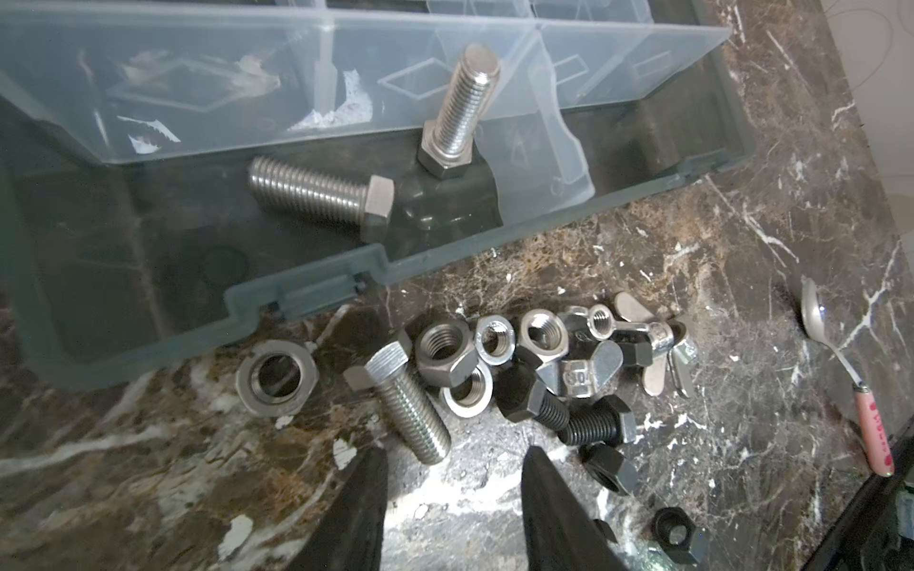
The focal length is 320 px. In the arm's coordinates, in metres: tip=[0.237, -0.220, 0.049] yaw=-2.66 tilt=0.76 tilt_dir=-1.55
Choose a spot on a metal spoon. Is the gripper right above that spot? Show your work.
Metal spoon: pixel (817, 317)
Where the gripper would land: (418, 444)
Error right in the image ≈ 0.341 m
Error up in the image ≈ 0.058 m
Image right, in the arm's axes = (cos(yaw), sin(yaw)) = (cos(-2.66), sin(-2.66)) = (-0.886, -0.463)
Image up, in the arm's axes = (-sin(yaw), cos(yaw)) = (0.463, -0.886)
Move = error right × image right + error up × image up = 0.341 × (-0.886, -0.463) + 0.058 × (0.463, -0.886) = (-0.275, -0.209) m
Goal = tip + move = (0.237, -0.220) + (-0.275, -0.209) = (-0.038, -0.429) m
Distance to move = √((-0.275)² + (-0.209)²) = 0.345 m
Lined up (within 0.02 m)? 0.345 ≥ 0.02, so no
